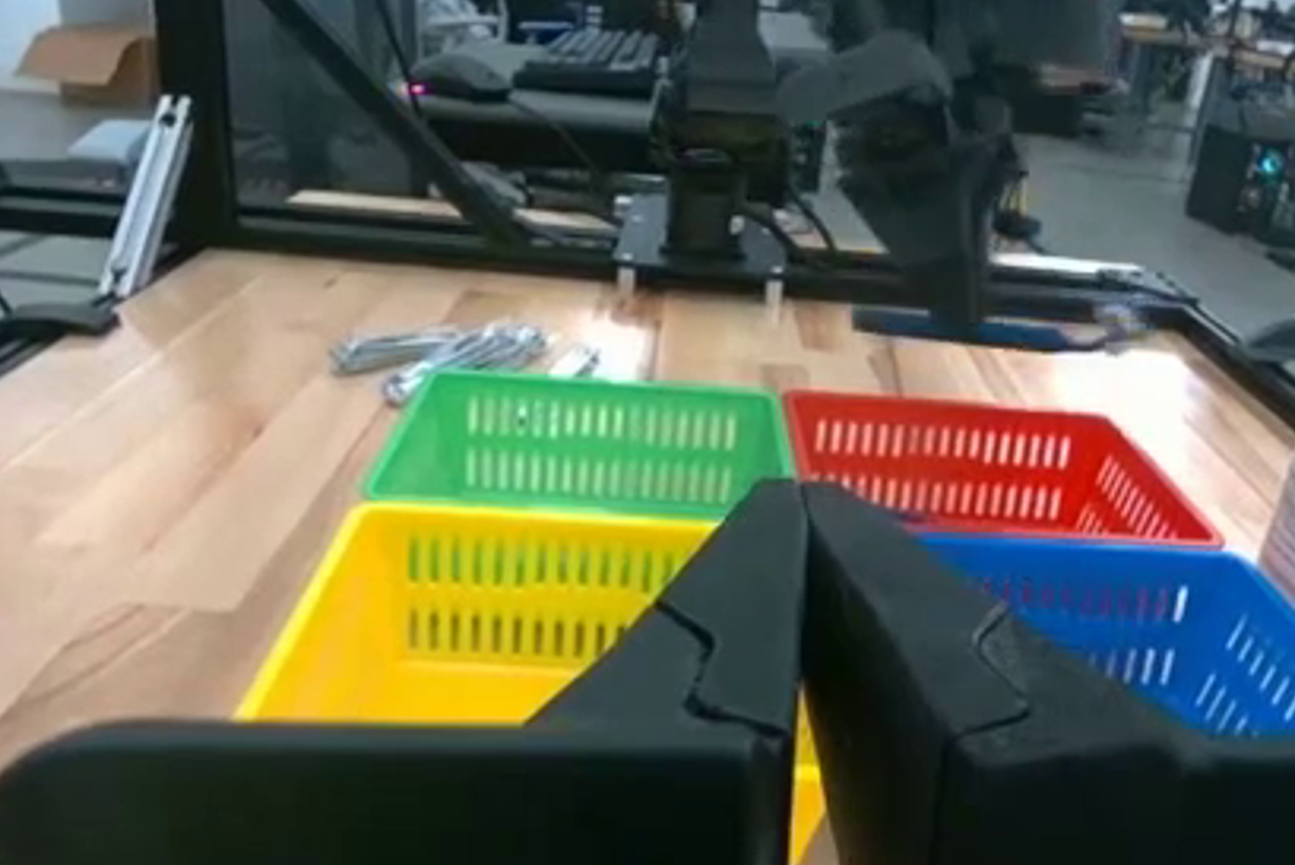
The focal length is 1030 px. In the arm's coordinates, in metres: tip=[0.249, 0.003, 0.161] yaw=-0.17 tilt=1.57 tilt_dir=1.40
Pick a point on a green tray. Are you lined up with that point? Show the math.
Green tray: pixel (511, 442)
Spot straight below the gripper: below the image
Error right in the image: about -0.086 m
Error up in the image: about 0.309 m
Image right, in the arm's axes = (cos(yaw), sin(yaw)) = (cos(-0.17), sin(-0.17)) = (0.986, -0.169)
Image up, in the arm's axes = (-sin(yaw), cos(yaw)) = (0.169, 0.986)
Move = error right * image right + error up * image up = -0.086 * (0.986, -0.169) + 0.309 * (0.169, 0.986) = (-0.033, 0.319) m
New position = tip + move = (0.249, 0.003) + (-0.033, 0.319) = (0.216, 0.322) m
Length of the move = sqrt((-0.033)^2 + 0.319^2) = 0.321 m
Lined up (within 0.02 m)? 0.321 >= 0.02, so no
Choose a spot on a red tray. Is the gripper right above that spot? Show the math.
Red tray: pixel (983, 467)
Spot straight below the gripper: below the image
Error right in the image: about 0.124 m
Error up in the image: about 0.320 m
Image right, in the arm's axes = (cos(yaw), sin(yaw)) = (cos(-0.17), sin(-0.17)) = (0.986, -0.169)
Image up, in the arm's axes = (-sin(yaw), cos(yaw)) = (0.169, 0.986)
Move = error right * image right + error up * image up = 0.124 * (0.986, -0.169) + 0.320 * (0.169, 0.986) = (0.176, 0.295) m
New position = tip + move = (0.249, 0.003) + (0.176, 0.295) = (0.425, 0.298) m
Length of the move = sqrt(0.176^2 + 0.295^2) = 0.344 m
Lined up (within 0.02 m)? 0.344 >= 0.02, so no
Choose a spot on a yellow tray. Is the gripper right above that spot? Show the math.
Yellow tray: pixel (467, 600)
Spot straight below the gripper: below the image
Error right in the image: about -0.080 m
Error up in the image: about 0.195 m
Image right, in the arm's axes = (cos(yaw), sin(yaw)) = (cos(-0.17), sin(-0.17)) = (0.986, -0.169)
Image up, in the arm's axes = (-sin(yaw), cos(yaw)) = (0.169, 0.986)
Move = error right * image right + error up * image up = -0.080 * (0.986, -0.169) + 0.195 * (0.169, 0.986) = (-0.046, 0.206) m
New position = tip + move = (0.249, 0.003) + (-0.046, 0.206) = (0.203, 0.209) m
Length of the move = sqrt((-0.046)^2 + 0.206^2) = 0.211 m
Lined up (within 0.02 m)? 0.211 >= 0.02, so no
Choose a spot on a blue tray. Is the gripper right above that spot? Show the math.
Blue tray: pixel (1173, 616)
Spot straight below the gripper: below the image
Error right in the image: about 0.164 m
Error up in the image: about 0.208 m
Image right, in the arm's axes = (cos(yaw), sin(yaw)) = (cos(-0.17), sin(-0.17)) = (0.986, -0.169)
Image up, in the arm's axes = (-sin(yaw), cos(yaw)) = (0.169, 0.986)
Move = error right * image right + error up * image up = 0.164 * (0.986, -0.169) + 0.208 * (0.169, 0.986) = (0.197, 0.177) m
New position = tip + move = (0.249, 0.003) + (0.197, 0.177) = (0.446, 0.180) m
Length of the move = sqrt(0.197^2 + 0.177^2) = 0.265 m
Lined up (within 0.02 m)? 0.265 >= 0.02, so no
